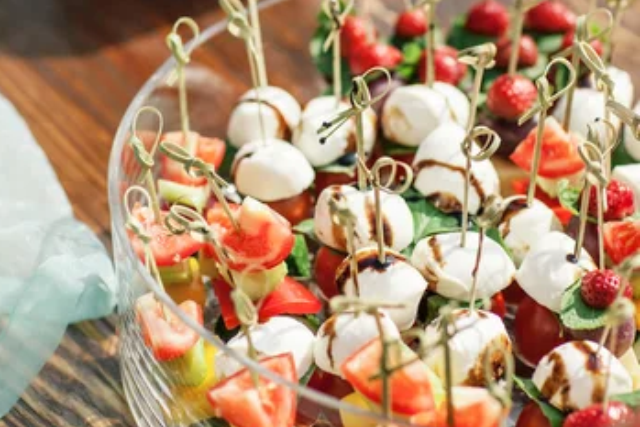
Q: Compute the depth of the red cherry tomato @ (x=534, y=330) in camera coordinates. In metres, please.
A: The depth of the red cherry tomato @ (x=534, y=330) is 0.654 metres.
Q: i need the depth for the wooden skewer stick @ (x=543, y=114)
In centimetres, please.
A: The range from the camera to the wooden skewer stick @ (x=543, y=114) is 65.2 centimetres.
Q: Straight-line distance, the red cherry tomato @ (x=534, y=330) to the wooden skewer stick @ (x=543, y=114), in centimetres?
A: Measured in 3D, the distance from the red cherry tomato @ (x=534, y=330) to the wooden skewer stick @ (x=543, y=114) is 5.9 centimetres.
